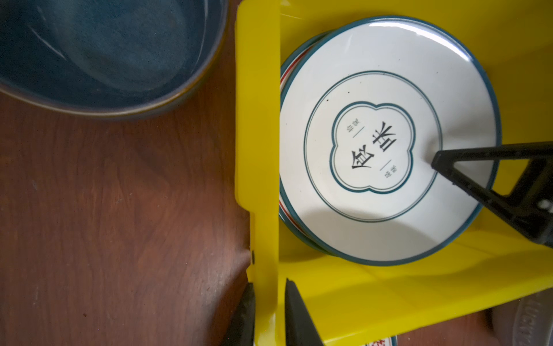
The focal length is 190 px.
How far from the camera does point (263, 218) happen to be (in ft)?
0.32

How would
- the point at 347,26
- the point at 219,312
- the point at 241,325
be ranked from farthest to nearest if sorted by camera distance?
the point at 219,312
the point at 347,26
the point at 241,325

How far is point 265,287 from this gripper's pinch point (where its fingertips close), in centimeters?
0.3

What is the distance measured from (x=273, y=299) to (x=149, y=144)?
0.486 ft

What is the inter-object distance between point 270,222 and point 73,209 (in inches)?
6.37

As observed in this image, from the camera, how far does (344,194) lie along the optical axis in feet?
0.62

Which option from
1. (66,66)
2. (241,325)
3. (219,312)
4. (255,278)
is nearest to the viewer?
(241,325)

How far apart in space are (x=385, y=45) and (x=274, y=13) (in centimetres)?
13.1

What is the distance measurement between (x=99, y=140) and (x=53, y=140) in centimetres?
2.9

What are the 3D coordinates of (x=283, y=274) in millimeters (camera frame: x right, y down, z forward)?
(9, 73, 160)

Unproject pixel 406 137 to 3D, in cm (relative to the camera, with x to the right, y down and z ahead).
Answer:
(13.5, -3.9, 19.5)

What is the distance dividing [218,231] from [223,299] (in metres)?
0.06

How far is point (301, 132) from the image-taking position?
0.573 feet

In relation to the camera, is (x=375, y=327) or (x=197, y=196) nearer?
(x=375, y=327)

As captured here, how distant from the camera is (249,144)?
0.10 m

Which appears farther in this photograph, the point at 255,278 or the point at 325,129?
the point at 325,129

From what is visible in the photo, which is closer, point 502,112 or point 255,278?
point 255,278

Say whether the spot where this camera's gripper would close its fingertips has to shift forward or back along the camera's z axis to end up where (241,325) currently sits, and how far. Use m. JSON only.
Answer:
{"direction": "back", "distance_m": 0.027}

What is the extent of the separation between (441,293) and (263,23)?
198 millimetres

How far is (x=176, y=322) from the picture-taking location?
6.93 inches

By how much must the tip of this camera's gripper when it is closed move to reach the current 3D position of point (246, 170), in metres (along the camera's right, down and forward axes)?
(-0.012, -0.055, 0.002)

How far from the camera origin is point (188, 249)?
0.576ft

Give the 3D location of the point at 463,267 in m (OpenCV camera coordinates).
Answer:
(0.168, 0.071, 0.169)

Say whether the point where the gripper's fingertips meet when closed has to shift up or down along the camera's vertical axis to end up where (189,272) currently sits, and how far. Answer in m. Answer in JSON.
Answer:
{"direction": "down", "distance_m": 0.028}

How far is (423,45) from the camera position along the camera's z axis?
17.4cm

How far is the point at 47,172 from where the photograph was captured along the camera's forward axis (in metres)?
0.14

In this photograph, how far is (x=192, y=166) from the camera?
0.17 meters
